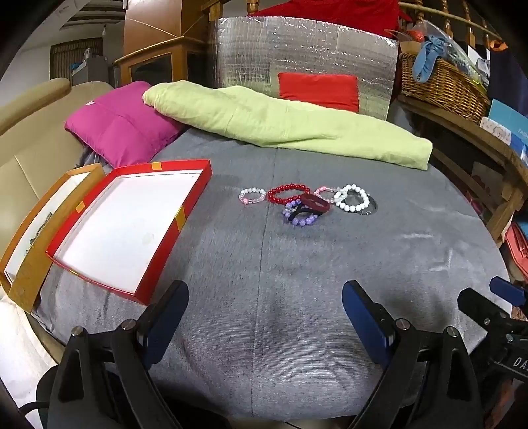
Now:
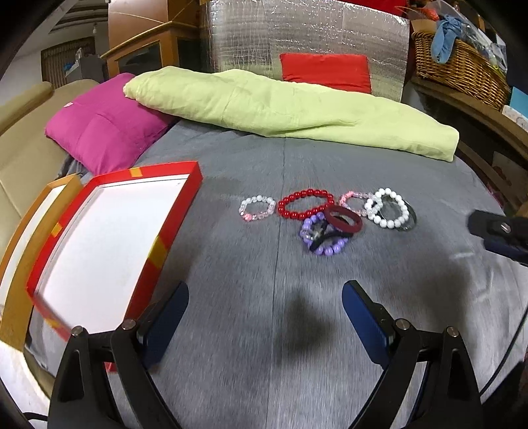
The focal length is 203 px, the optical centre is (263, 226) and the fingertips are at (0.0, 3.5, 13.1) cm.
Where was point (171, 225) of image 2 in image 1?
[185, 208]
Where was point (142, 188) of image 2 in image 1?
[159, 179]
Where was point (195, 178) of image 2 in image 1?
[206, 173]
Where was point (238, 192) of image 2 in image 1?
[238, 185]
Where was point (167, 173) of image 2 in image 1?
[184, 168]
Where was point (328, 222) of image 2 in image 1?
[303, 204]
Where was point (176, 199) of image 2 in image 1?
[191, 188]
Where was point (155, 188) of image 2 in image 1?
[172, 180]
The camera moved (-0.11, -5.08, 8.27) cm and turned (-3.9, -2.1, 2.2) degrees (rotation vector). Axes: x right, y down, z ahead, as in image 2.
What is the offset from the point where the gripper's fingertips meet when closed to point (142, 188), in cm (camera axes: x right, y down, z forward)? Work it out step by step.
Match in image 1: (159, 179)
Lens distortion: too large to triangulate
Depth ≈ 27.9 cm
Right of the camera ≈ -19.5 cm
Down from the camera ≈ -6.1 cm
Offset = (right, down, depth) - fingertips = (-19.5, -6.1, 27.9) - (0.0, 3.5, 13.1) = (-19.5, -9.6, 14.8) cm
Between the fingers? no
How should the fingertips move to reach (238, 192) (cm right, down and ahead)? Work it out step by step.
Match in image 1: (238, 185)
Lens distortion: small
Without the rotation = (238, 185) rotated by (3.9, 2.1, -2.2) degrees = (243, 171)
Disparity in y = 171 - 192 = -21 px
Pixels from centre = 171 - 226 = -55 px
Depth = (focal length · move down - pixels from centre · move ahead) / disparity = (203 · (-5.08) - (-55) · 8.27) / (-21) = (-1031.24 - (-454.85)) / (-21) = -576.39 / (-21) = 27.4 cm
Right of the camera ≈ -3.5 cm
Down from the camera ≈ -4.7 cm
Offset = (right, down, depth) - fingertips = (-3.5, -4.7, 27.4) - (0.0, 3.5, 13.1) = (-3.5, -8.2, 14.3) cm
Between the fingers? no
